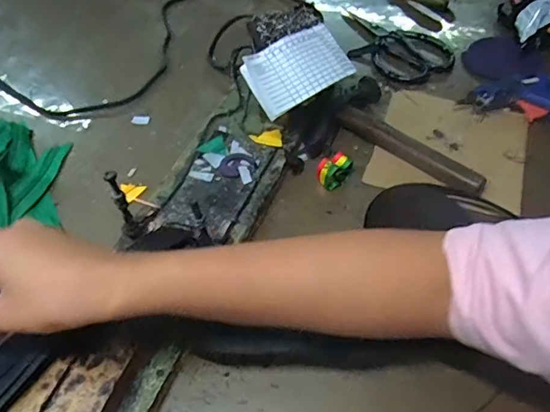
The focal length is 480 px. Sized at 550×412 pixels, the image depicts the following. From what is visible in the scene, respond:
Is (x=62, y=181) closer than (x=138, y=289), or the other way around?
(x=138, y=289)

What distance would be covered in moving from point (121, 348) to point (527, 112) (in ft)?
1.594

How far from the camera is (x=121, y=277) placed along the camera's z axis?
28.7cm

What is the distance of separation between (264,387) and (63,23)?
2.161 feet

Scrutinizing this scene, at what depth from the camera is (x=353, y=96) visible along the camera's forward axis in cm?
55.5

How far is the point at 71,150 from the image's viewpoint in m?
0.548

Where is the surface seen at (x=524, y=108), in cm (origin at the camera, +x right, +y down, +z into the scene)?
(28.4, -11.1, 54.2)

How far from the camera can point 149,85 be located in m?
0.623

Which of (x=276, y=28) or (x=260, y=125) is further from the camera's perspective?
(x=260, y=125)

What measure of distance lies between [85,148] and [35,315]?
30.5 centimetres

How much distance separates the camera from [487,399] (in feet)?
1.186

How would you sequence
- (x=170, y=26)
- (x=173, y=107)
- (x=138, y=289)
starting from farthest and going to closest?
(x=170, y=26) → (x=173, y=107) → (x=138, y=289)

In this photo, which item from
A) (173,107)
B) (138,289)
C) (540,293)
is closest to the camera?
(540,293)

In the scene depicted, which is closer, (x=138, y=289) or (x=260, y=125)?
(x=138, y=289)

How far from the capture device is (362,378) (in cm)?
37.9

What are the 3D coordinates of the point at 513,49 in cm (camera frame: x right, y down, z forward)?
(30.5, -20.0, 61.1)

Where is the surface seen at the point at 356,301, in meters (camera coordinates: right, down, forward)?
(0.051, 0.060, 0.301)

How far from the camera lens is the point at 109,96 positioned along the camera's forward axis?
2.002 ft

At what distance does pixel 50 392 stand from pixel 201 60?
0.449 m

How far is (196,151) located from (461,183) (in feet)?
0.896

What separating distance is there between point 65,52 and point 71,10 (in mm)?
127

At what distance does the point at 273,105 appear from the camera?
0.457 metres

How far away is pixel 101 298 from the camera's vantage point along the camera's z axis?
0.921 feet
